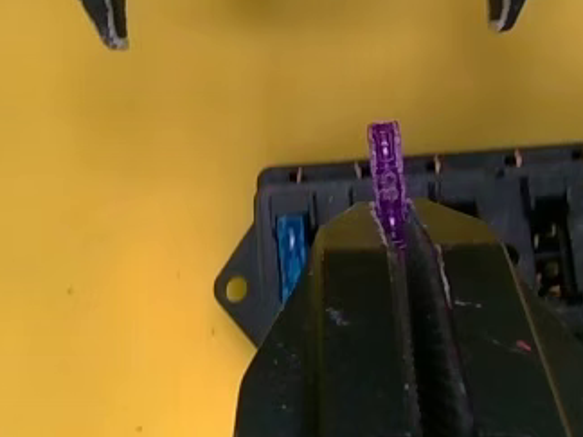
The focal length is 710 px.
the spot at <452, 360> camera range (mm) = 65
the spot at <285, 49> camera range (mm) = 161
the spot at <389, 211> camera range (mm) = 97
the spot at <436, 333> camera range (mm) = 70
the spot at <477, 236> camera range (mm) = 80
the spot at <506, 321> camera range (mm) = 68
